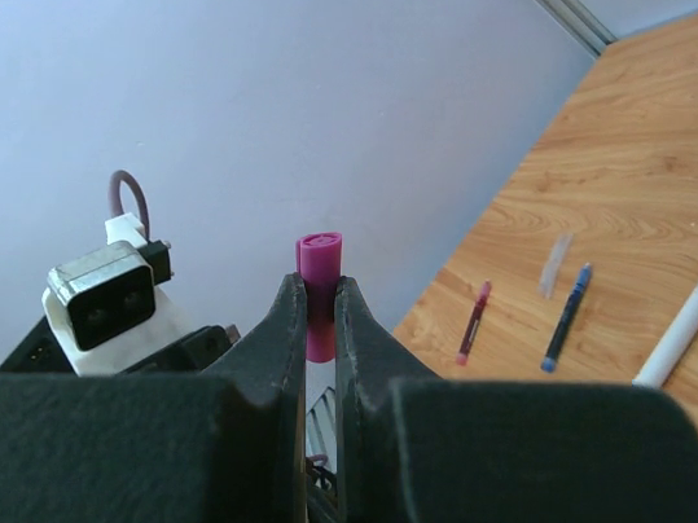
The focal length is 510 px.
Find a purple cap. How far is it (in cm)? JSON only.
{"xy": [319, 250], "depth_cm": 13.5}
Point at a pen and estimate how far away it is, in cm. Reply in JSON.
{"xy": [548, 365], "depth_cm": 45.0}
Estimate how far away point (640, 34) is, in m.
0.72
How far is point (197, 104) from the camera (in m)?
0.74
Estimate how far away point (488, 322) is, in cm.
58.1
